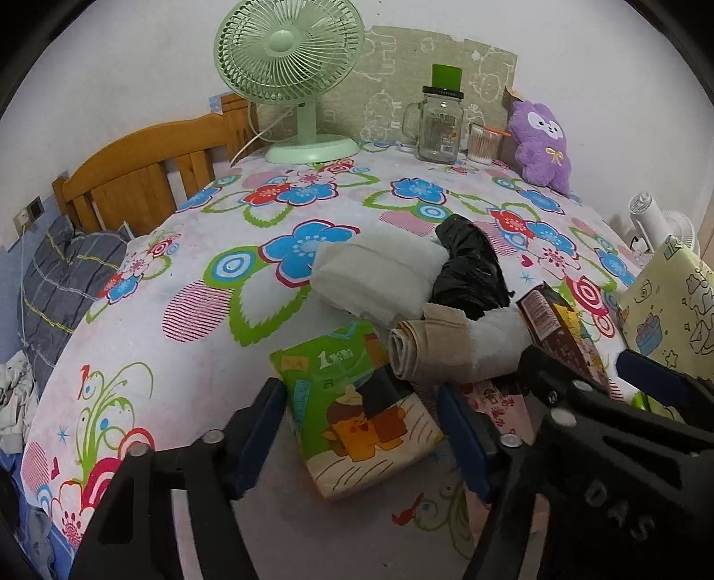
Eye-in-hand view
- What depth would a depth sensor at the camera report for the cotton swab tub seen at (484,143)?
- Roughly 16.7 inches from the viewpoint.
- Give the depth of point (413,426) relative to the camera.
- Depth: 3.9 inches.
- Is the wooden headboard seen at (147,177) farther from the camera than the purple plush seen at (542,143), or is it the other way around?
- It would be the wooden headboard.
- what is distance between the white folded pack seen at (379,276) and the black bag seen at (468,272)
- Straight line: 2.1 inches.
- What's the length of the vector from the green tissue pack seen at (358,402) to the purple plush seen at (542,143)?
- About 22.0 inches.
